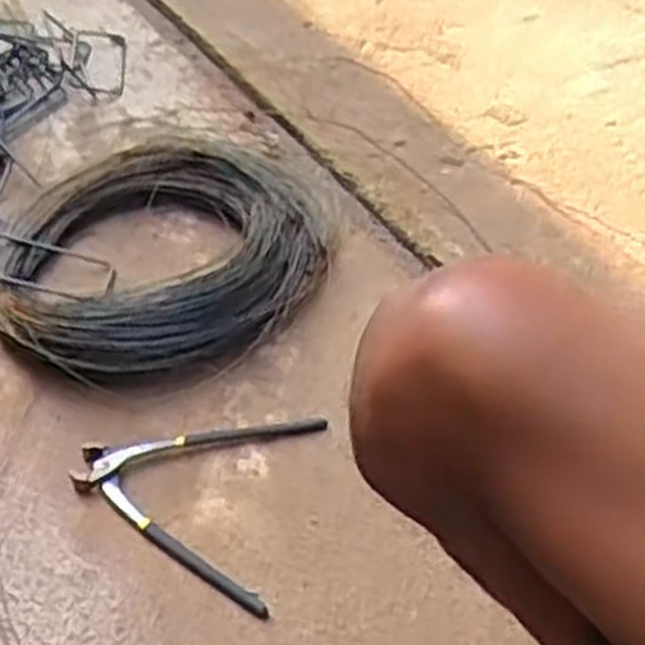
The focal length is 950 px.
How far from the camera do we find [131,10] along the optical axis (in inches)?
58.70

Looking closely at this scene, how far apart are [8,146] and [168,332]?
45.6 centimetres

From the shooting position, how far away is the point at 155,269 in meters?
1.010

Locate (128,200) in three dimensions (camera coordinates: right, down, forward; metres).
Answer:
(-0.213, -0.134, 1.051)

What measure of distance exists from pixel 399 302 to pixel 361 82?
86.8cm

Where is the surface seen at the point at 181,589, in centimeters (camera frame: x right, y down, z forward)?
(-10.8, 20.3, 71.6)

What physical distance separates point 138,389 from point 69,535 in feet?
0.492

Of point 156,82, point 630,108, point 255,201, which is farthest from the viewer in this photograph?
point 156,82

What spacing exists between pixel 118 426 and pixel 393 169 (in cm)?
46.2

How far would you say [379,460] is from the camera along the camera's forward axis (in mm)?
403

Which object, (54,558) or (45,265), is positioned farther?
(45,265)

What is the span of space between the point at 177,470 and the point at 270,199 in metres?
0.316

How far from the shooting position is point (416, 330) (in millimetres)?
367

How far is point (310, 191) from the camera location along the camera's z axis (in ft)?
3.544

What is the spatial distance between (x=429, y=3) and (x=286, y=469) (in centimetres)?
88.0

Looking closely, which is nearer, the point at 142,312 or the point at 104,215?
the point at 142,312

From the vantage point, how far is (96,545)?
0.748 meters

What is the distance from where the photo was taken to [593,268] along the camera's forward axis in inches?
38.33

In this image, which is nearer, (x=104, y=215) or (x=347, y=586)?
(x=347, y=586)

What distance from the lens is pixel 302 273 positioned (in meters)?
0.921

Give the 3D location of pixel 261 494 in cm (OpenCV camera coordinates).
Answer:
(-5.0, 14.2, 77.9)

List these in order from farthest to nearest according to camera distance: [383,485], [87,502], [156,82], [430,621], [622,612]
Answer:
1. [156,82]
2. [87,502]
3. [430,621]
4. [383,485]
5. [622,612]

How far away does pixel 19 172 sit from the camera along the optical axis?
113.3 centimetres
